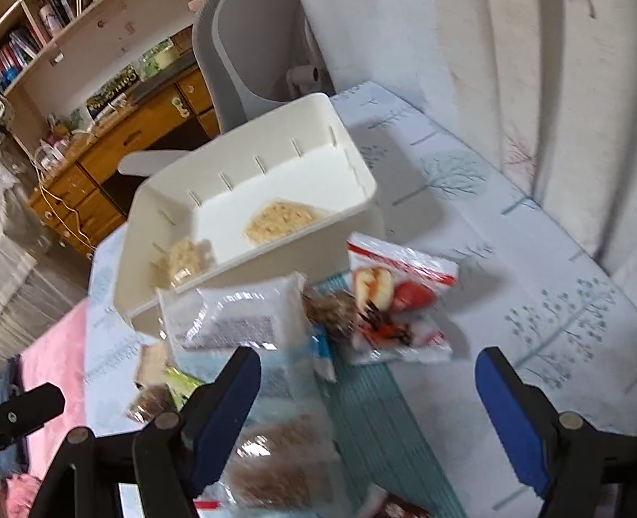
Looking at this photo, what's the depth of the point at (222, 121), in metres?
0.569 m
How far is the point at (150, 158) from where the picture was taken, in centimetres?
62.6 cm
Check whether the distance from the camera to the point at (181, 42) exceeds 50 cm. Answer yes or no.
Yes
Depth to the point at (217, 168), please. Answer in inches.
18.3 in
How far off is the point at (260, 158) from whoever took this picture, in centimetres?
46.7 cm
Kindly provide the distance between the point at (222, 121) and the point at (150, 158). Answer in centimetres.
18.7 cm
